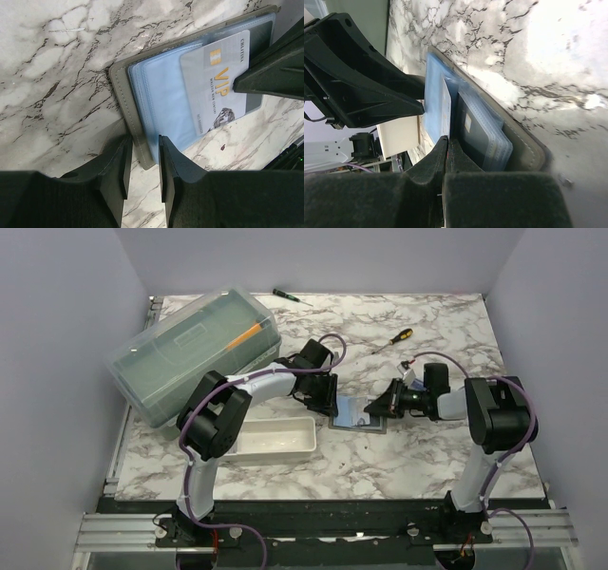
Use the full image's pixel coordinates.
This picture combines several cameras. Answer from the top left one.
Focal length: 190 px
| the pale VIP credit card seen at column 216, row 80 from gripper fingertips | 8 centimeters. |
